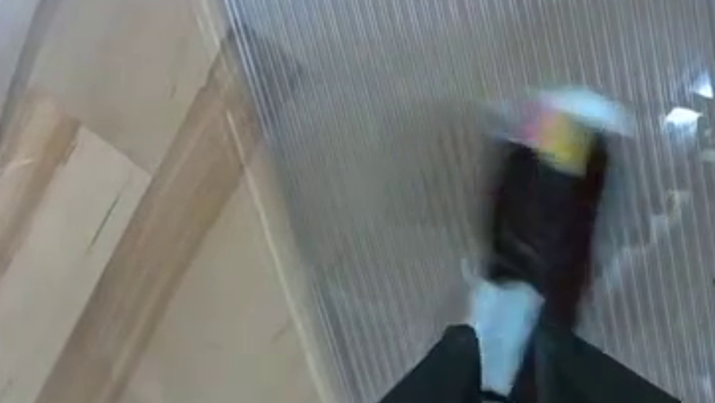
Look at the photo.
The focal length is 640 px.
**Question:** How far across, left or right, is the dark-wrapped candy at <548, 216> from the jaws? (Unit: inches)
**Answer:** Right by 0.5 inches.

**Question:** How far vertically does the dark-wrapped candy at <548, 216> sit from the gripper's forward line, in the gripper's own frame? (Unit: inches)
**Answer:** Up by 0.3 inches.

